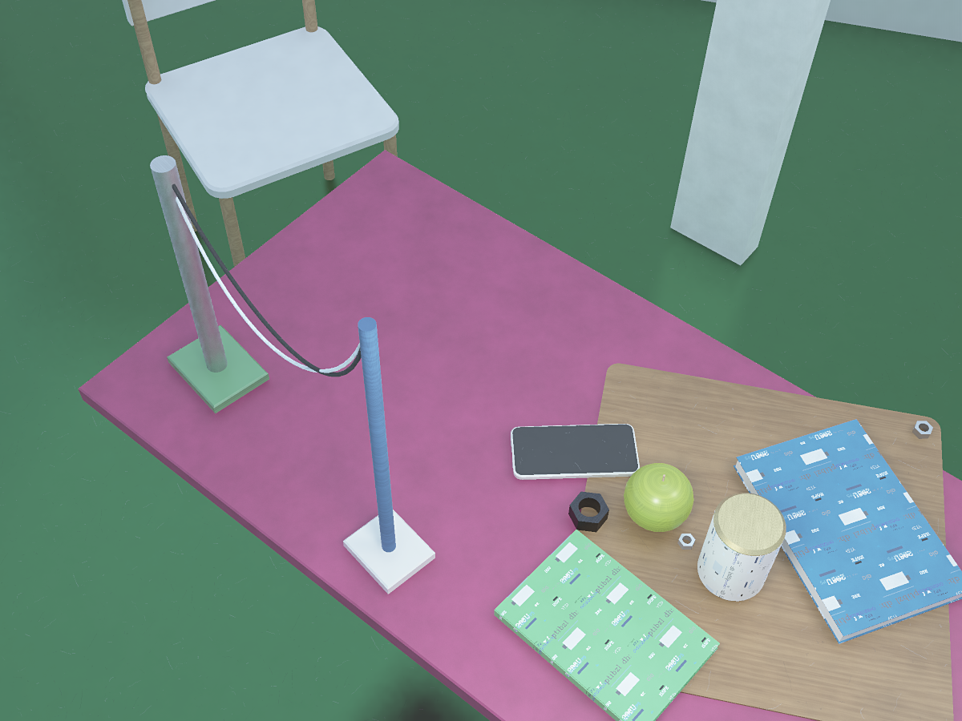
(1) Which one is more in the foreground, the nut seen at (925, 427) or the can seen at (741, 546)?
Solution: The can
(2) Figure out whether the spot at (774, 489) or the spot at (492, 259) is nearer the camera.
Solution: The spot at (774, 489)
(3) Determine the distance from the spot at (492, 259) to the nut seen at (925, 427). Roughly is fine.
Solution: About 2 ft
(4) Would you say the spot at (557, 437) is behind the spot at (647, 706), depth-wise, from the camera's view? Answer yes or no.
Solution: Yes
